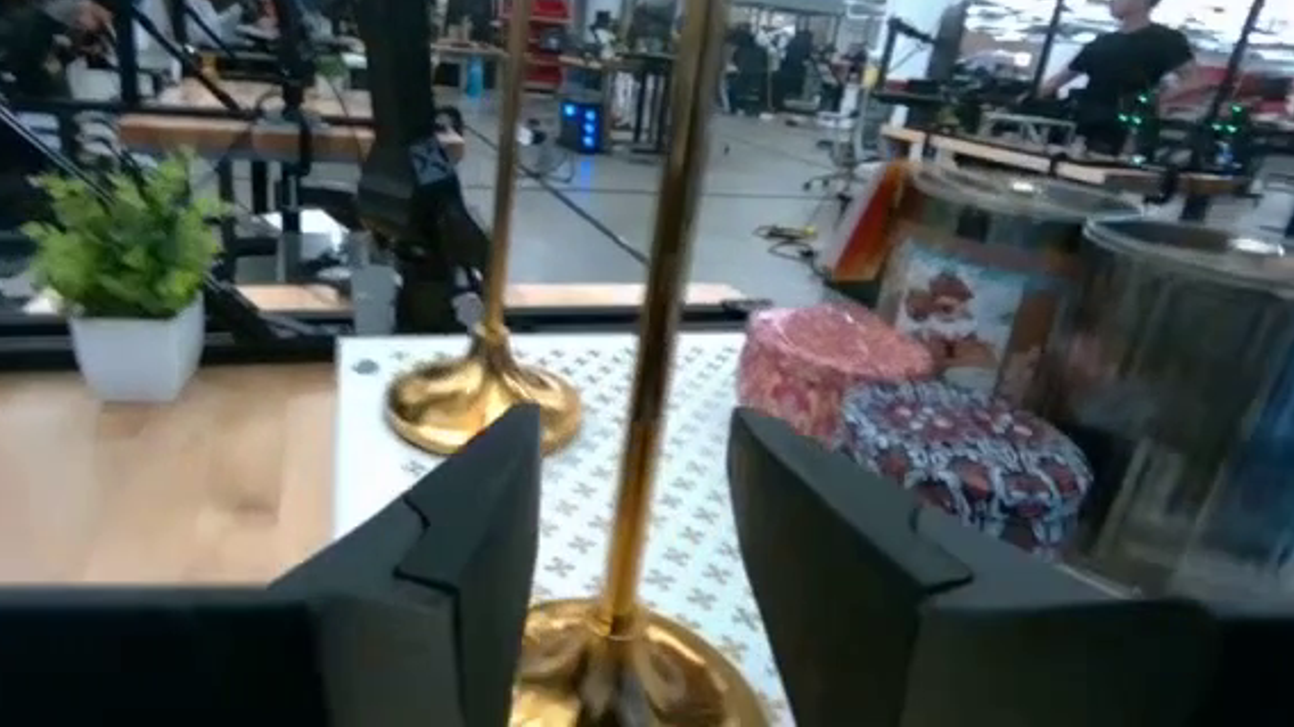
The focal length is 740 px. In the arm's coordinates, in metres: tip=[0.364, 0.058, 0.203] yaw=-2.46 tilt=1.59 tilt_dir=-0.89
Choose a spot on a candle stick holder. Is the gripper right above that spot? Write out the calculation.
Candle stick holder: pixel (618, 668)
Where the gripper would land: (611, 710)
Offset right in the image ≈ 0.001 m
Offset up in the image ≈ 0.007 m
Image right, in the arm's axes = (cos(yaw), sin(yaw)) = (cos(-2.46), sin(-2.46)) = (-0.777, -0.630)
Image up, in the arm's axes = (-sin(yaw), cos(yaw)) = (0.630, -0.777)
Move = offset right × image right + offset up × image up = 0.001 × (-0.777, -0.630) + 0.007 × (0.630, -0.777) = (0.004, -0.006) m
Goal = tip + move = (0.364, 0.058) + (0.004, -0.006) = (0.368, 0.052) m
Distance to move = √(0.004² + (-0.006)²) = 0.007 m
Lined up (within 0.02 m)? 0.007 < 0.02, so yes
